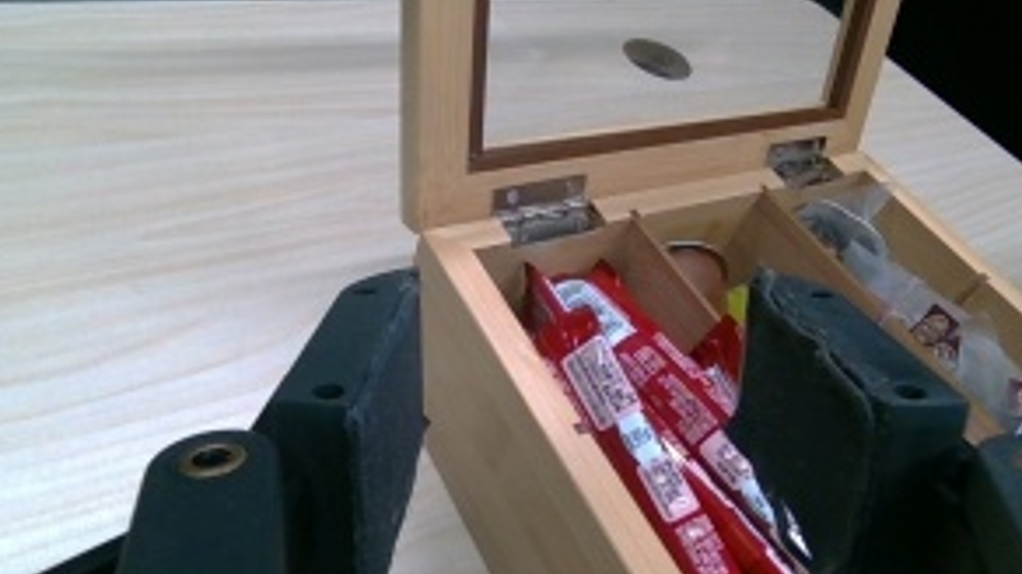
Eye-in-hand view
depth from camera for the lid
0.268 metres
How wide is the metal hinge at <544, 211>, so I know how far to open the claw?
0.021 metres
